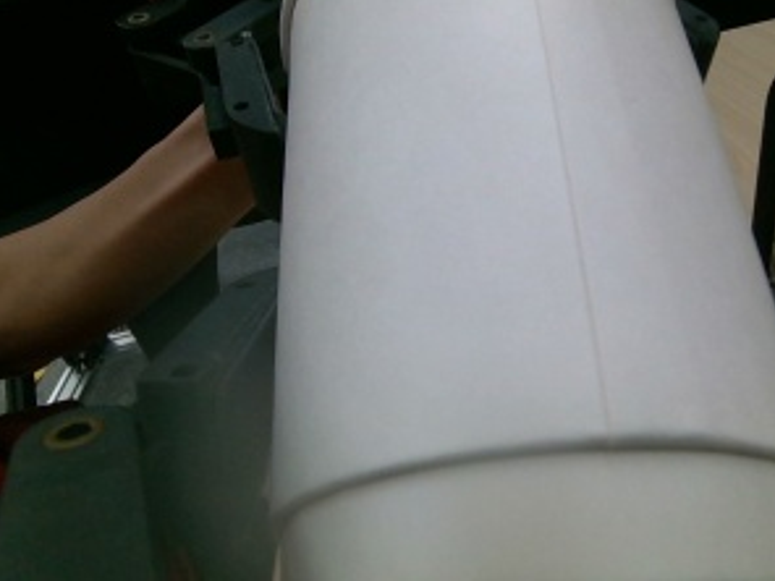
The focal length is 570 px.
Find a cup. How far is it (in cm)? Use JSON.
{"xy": [524, 281], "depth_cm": 5.4}
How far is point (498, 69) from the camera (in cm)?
6.4
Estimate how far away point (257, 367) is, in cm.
7.0
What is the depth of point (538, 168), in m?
0.058
